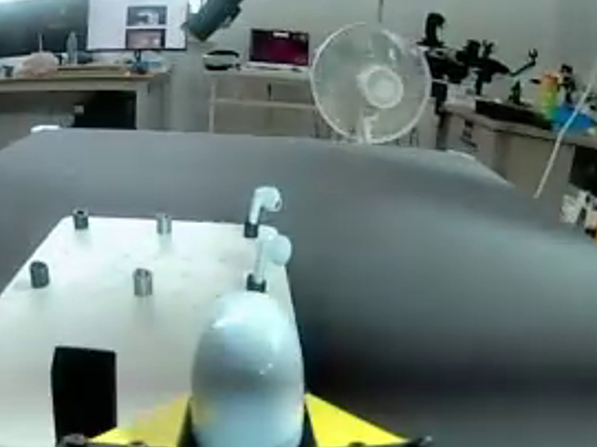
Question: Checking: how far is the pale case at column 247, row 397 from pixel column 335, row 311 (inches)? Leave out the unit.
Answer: 6.6

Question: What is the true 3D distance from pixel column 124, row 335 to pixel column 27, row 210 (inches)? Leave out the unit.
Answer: 8.1

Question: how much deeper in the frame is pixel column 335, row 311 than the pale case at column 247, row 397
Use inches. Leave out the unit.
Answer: 6.5

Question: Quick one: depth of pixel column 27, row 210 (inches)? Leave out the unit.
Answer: 13.1

